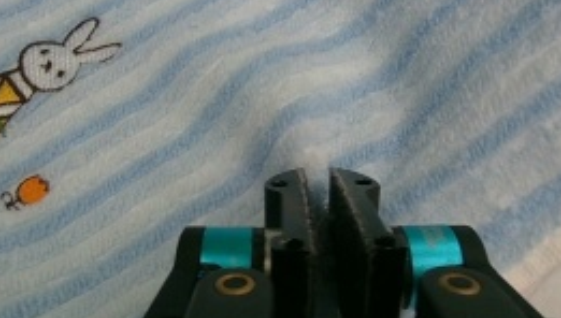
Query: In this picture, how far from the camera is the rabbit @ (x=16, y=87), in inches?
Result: around 5.3 in
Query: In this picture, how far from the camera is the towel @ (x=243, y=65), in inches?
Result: around 5.4 in
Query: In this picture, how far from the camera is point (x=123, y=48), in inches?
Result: around 5.5 in
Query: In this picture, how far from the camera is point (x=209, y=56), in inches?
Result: around 5.5 in
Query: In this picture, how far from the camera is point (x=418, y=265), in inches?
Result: around 3.1 in
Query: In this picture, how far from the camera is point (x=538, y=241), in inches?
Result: around 4.4 in
